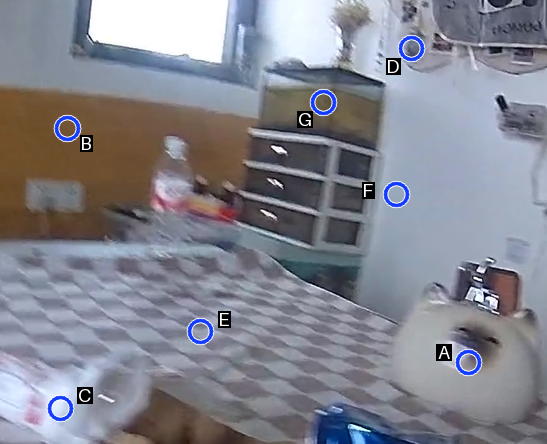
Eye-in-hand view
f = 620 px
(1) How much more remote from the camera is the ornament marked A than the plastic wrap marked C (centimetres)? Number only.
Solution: 26
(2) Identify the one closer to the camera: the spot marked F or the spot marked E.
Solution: spot marked E
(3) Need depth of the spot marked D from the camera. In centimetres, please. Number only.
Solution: 163
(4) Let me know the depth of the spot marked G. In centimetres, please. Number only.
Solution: 161
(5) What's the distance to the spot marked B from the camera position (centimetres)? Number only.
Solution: 172
